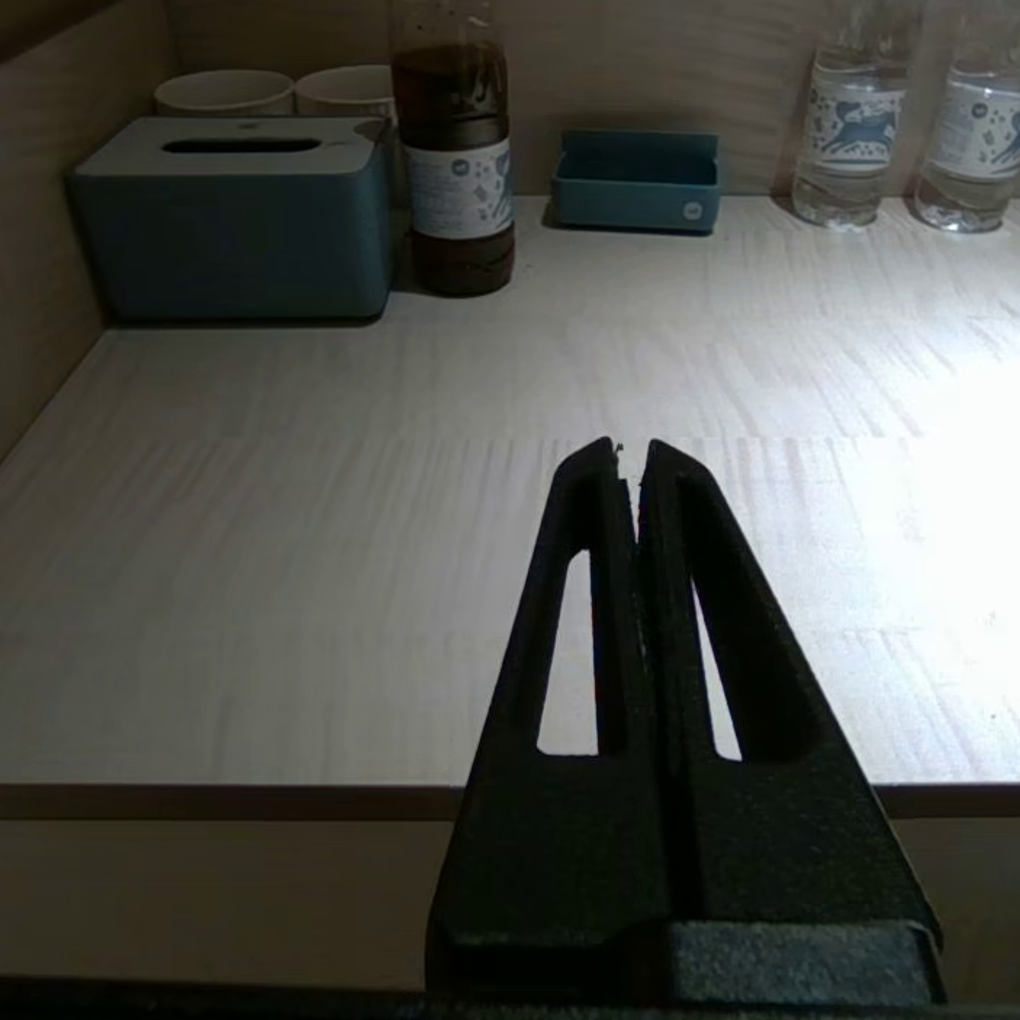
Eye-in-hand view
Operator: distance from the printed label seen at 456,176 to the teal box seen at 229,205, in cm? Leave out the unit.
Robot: 12.6
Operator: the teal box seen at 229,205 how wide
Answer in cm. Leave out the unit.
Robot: 16.9
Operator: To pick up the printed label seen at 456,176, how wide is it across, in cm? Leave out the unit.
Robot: 5.8
